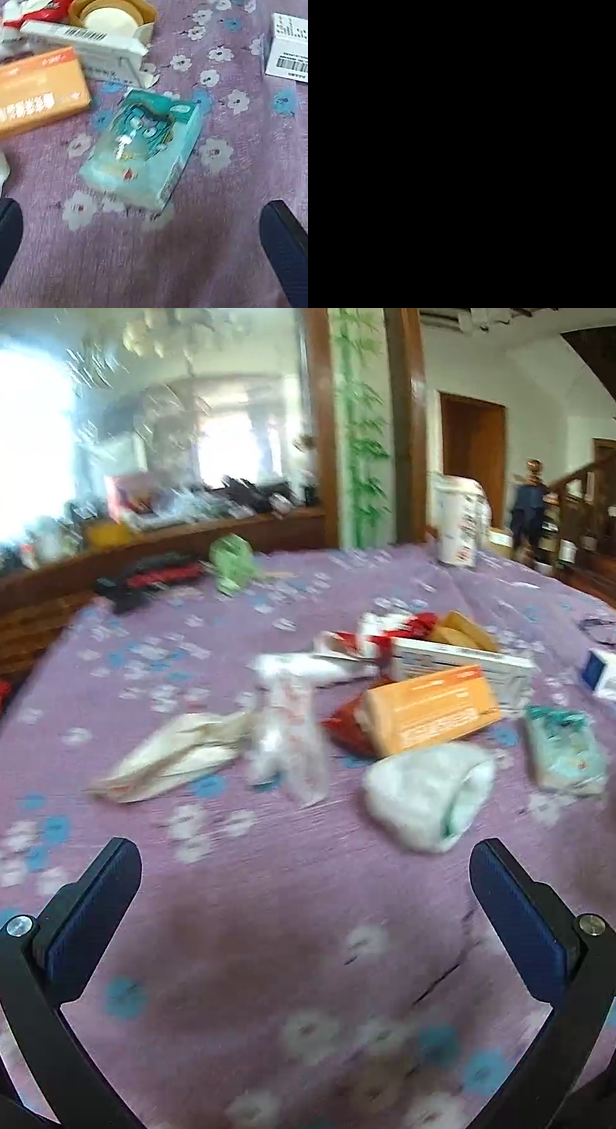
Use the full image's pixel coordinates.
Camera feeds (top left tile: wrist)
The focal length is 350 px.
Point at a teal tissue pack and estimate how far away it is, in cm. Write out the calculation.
Position in the image: (143, 147)
Edges: (106, 128), (185, 166)
Size in pixels = √((185 − 106)² + (166 − 128)²) = 88 px
Physical size ≈ 5.5 cm
Depth = focal length × physical size / size in pixels = 350 × 5.5 / 88 = 21.9 cm
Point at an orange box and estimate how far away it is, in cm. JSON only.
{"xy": [19, 98], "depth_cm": 24.6}
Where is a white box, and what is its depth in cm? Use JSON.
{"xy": [89, 51], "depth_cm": 26.1}
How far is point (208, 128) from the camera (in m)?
0.239
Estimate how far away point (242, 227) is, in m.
0.182
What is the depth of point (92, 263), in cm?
18.3
